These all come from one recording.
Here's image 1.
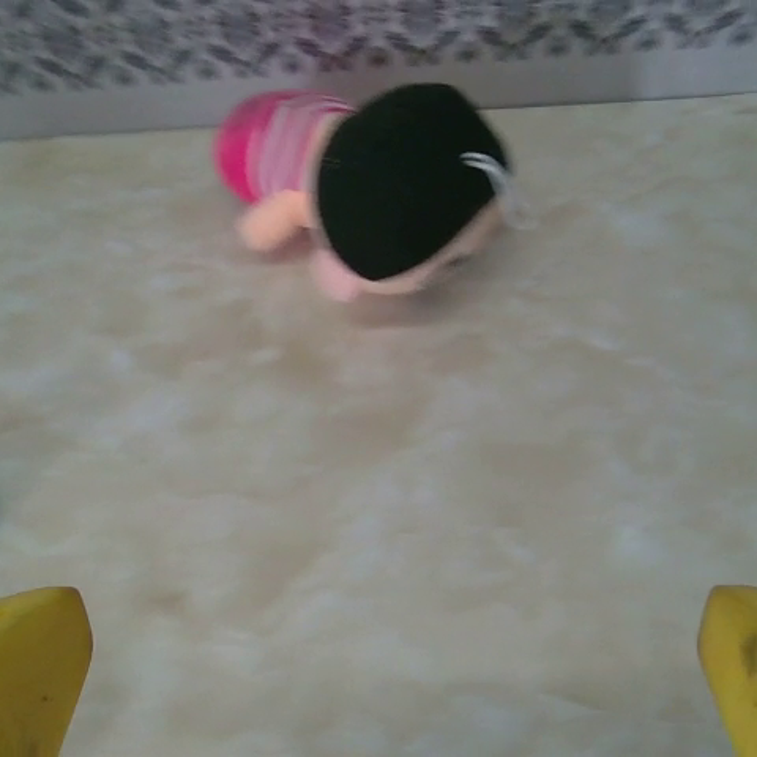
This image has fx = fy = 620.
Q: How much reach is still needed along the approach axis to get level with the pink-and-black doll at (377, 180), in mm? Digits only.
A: 240
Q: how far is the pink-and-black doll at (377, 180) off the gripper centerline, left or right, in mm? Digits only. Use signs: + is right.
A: -6
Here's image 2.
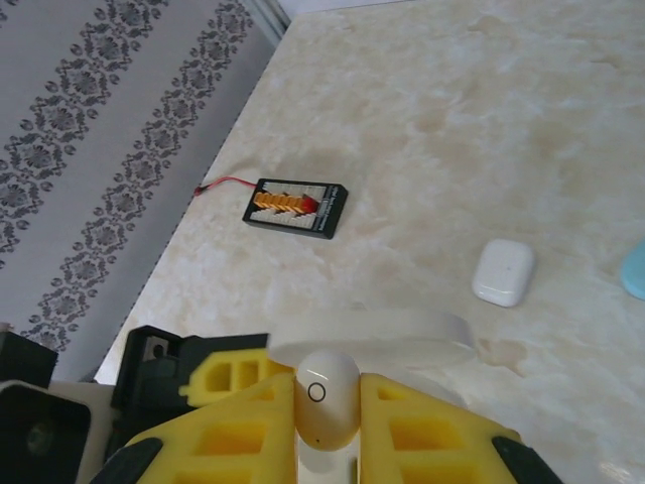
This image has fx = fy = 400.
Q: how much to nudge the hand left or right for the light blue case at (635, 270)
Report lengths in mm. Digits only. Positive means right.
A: +236
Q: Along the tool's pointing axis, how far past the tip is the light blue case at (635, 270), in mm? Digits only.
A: 189
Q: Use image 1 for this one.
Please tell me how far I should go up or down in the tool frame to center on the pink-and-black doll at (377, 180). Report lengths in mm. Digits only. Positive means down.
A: -32
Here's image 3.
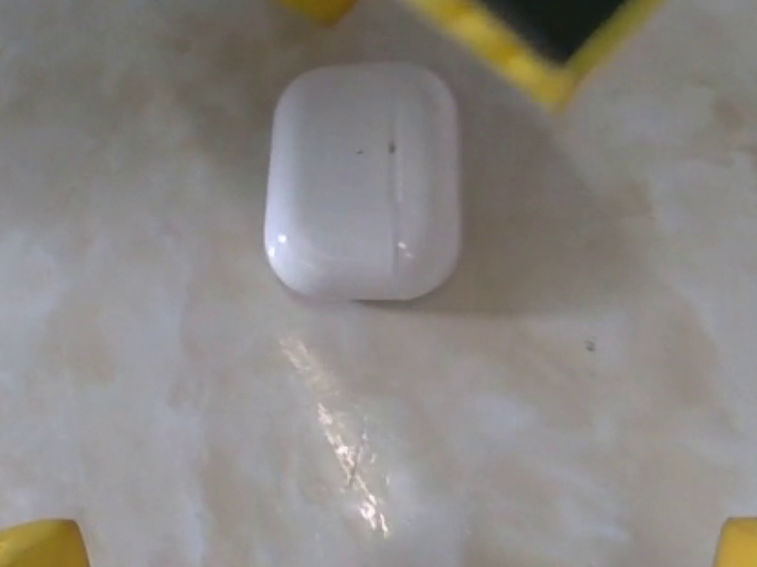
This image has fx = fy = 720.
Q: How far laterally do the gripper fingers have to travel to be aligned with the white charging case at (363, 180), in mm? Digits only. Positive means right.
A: -8
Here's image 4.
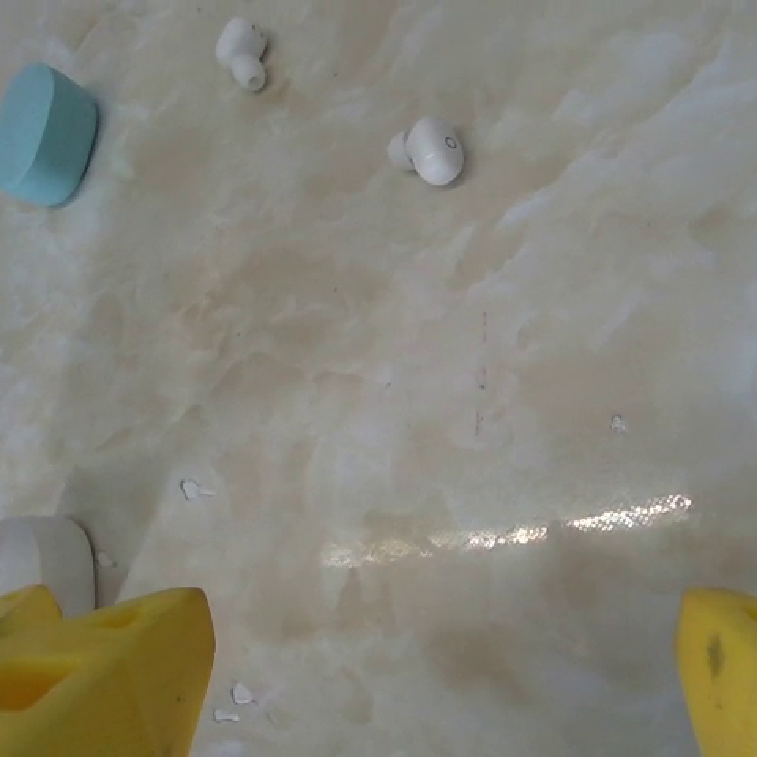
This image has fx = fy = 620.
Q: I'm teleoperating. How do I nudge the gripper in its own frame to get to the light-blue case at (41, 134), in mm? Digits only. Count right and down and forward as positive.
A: [-168, -55, +211]
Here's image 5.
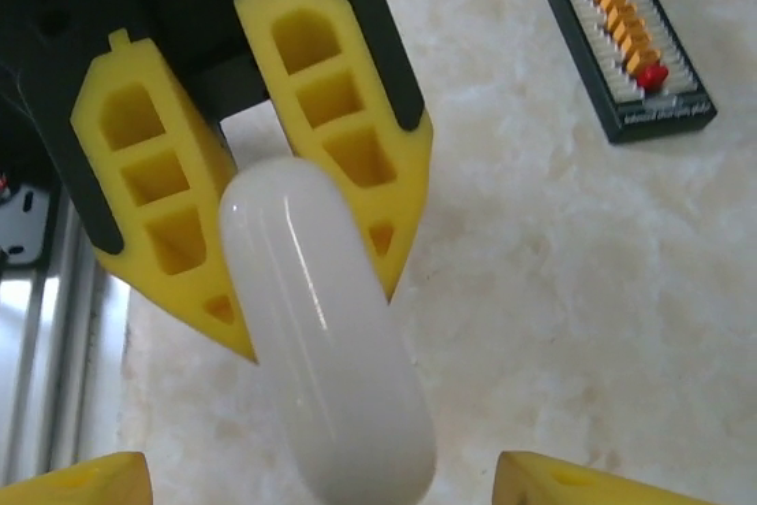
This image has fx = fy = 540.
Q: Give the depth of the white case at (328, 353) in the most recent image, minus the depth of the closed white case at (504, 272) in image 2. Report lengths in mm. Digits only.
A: -273
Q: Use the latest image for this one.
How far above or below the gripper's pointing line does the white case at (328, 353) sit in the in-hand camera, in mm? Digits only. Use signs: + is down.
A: -31
